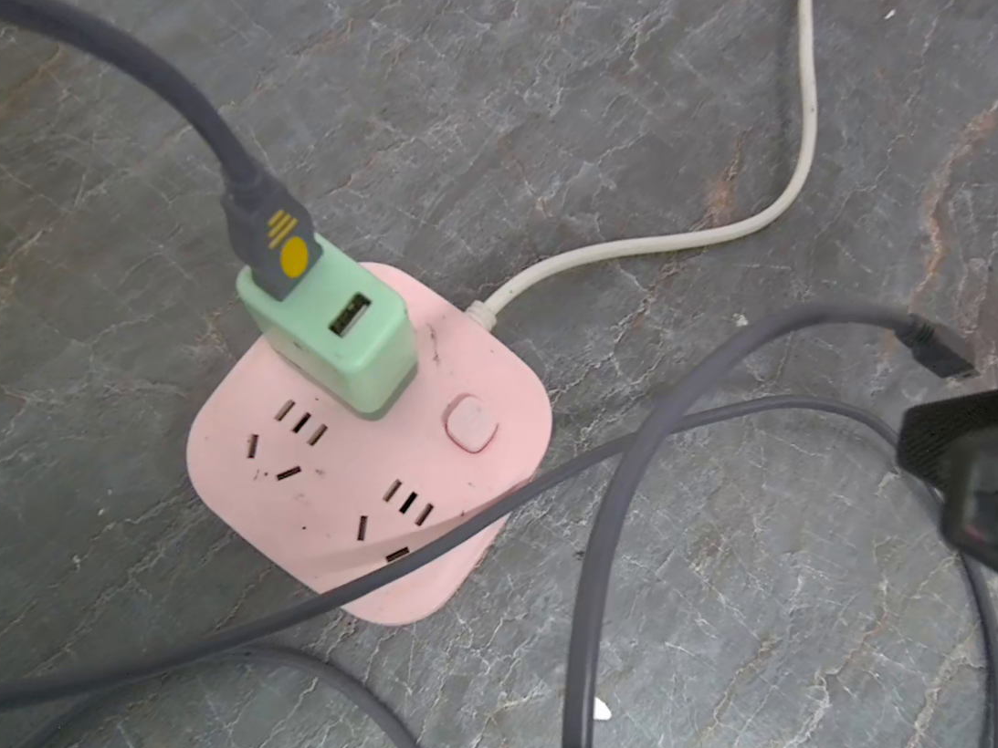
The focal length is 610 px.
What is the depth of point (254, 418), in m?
0.191
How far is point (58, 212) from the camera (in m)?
0.222
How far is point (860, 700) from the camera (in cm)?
24.1
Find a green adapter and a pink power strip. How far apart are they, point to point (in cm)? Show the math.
Green adapter: pixel (333, 327), depth ≈ 15.7 cm
Pink power strip: pixel (333, 487), depth ≈ 19.1 cm
Gap in the image plane ≈ 4.2 cm
Depth gap = 19.1 - 15.7 = 3.4 cm
Straight-line distance = √(gap in the image plane² + depth gap²) = √(4.2² + 3.4²) = 5.4 cm
